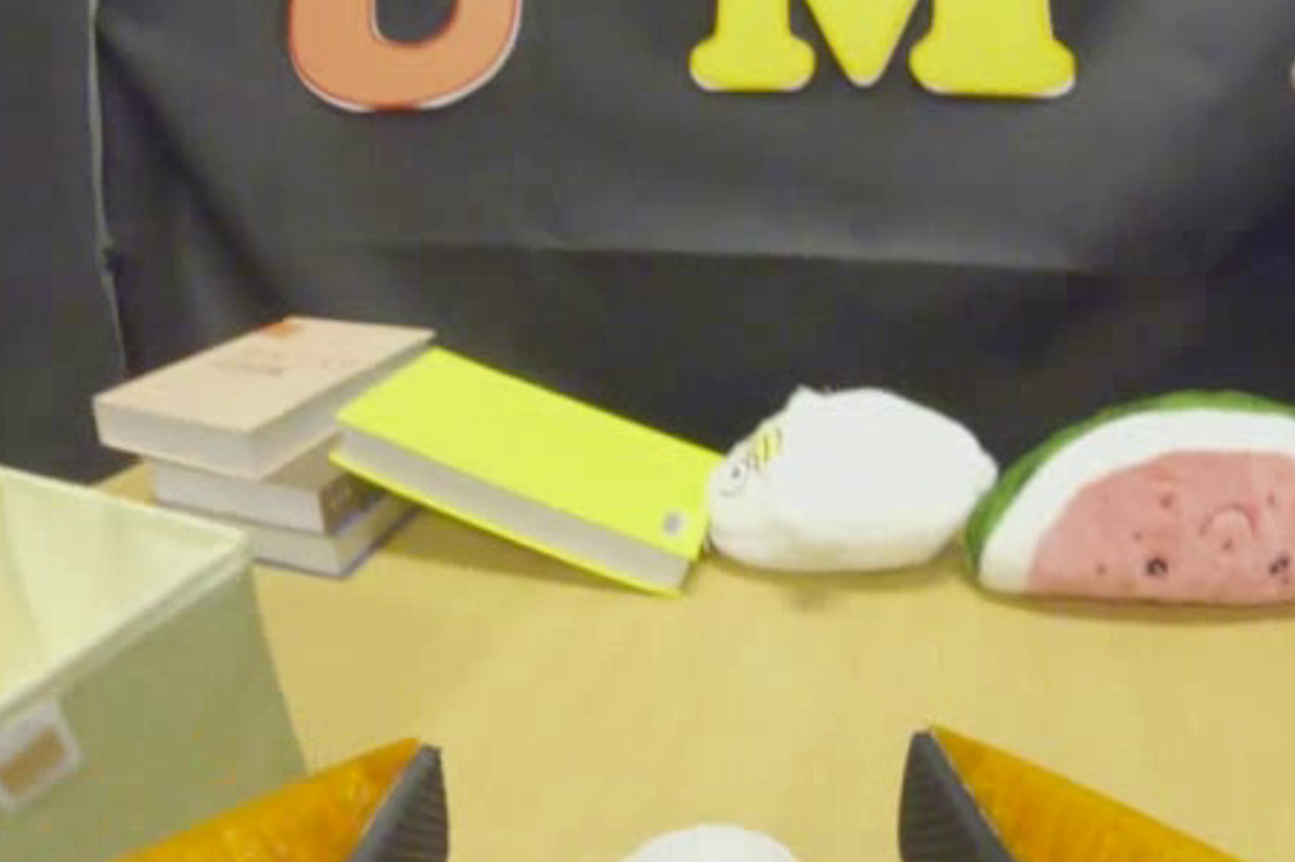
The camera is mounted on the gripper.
Query: When passing the yellow book over to the watermelon-slice plush, does the object travel rightward in the photo?
Result: Yes.
Query: If the arm is centered on the white pouch and needs to be centered on the watermelon-slice plush, does it move right or left in the camera view?
Result: Right.
Query: Looking through the back of a transparency of this image, is the yellow book on the right or left of the white pouch?
Result: Right.
